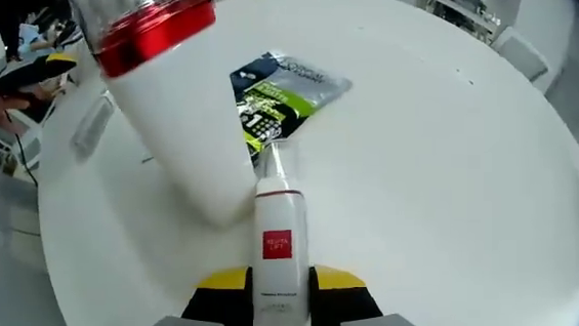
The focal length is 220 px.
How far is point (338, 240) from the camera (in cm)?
13.3
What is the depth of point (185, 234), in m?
0.140
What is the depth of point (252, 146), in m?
0.175
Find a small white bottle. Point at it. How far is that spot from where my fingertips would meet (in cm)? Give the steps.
Where the fingertips would meet: at (300, 261), depth ≈ 12.8 cm
Small white bottle: at (280, 254), depth ≈ 10.4 cm
Forward = object depth - fingertip depth = 10.4 - 12.8 = -2.4 cm
Right of the fingertips ≈ -1.2 cm
Down from the fingertips ≈ -1.4 cm
Distance = √(forward² + right² + down²) = √((-2.4)² + (-1.2)² + (-1.4)²) = 3.0 cm
